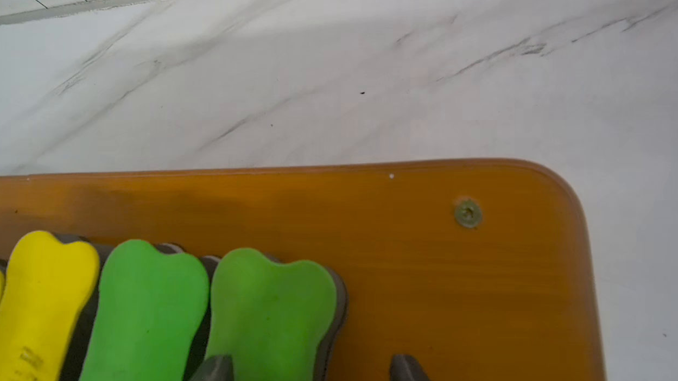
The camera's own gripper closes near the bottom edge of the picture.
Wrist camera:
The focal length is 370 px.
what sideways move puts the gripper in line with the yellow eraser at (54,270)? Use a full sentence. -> Relative to the jaws, the side-to-side position of the yellow eraser at (54,270) is 8.6cm left.
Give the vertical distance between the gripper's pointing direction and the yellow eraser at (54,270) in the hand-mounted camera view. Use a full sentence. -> In the gripper's frame, the yellow eraser at (54,270) sits relative to its pointing line, up or down, at 0.5cm up.
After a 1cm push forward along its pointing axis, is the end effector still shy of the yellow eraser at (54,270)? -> Yes
